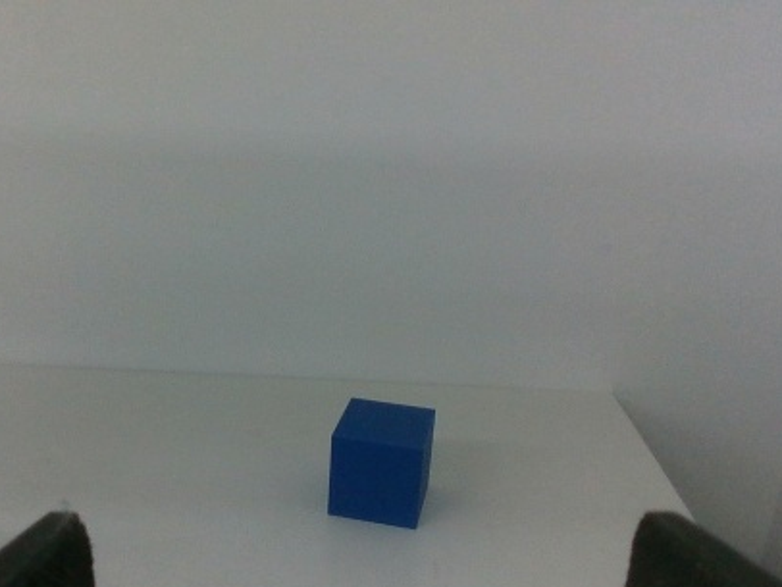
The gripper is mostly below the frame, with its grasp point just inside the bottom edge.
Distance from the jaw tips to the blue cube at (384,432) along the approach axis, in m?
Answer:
That'd be 0.325 m.
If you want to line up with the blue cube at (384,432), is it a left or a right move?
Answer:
Right, as far as I can tell.
